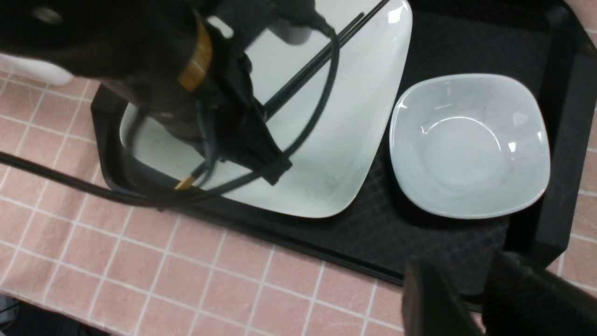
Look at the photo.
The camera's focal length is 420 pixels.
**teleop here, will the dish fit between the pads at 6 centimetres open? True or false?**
False.

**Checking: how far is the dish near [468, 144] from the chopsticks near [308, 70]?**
17.0 centimetres.

